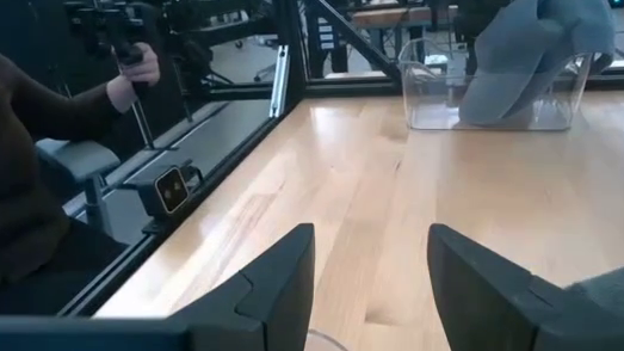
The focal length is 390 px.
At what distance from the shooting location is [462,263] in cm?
8.1

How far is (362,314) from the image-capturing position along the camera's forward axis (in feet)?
0.941

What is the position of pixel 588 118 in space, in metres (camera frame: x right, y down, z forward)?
(0.395, -0.081, 0.529)

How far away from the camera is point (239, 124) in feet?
2.309

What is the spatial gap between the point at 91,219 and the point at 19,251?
0.596 feet

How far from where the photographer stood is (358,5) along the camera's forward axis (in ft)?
6.163

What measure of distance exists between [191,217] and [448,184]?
290 millimetres

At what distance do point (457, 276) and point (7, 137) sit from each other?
0.738 m

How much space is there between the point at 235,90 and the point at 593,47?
612 mm

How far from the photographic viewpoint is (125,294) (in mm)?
345

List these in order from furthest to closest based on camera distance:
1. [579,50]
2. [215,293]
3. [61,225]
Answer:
[61,225]
[579,50]
[215,293]

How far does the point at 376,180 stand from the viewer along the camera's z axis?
455 mm

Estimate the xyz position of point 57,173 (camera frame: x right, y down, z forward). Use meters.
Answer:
(-0.493, -0.003, 0.775)

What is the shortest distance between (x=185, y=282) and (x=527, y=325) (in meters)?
0.332

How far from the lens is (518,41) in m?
0.472

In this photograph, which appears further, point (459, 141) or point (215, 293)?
point (459, 141)

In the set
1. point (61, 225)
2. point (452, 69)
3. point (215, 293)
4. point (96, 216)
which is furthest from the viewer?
point (96, 216)

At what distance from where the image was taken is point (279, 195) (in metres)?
0.458

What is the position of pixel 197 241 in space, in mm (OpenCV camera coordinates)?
(-116, 67, 399)

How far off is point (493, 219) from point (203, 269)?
0.914 ft

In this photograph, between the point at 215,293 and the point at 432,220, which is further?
the point at 432,220

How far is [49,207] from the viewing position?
686mm

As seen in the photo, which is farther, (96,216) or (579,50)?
(96,216)
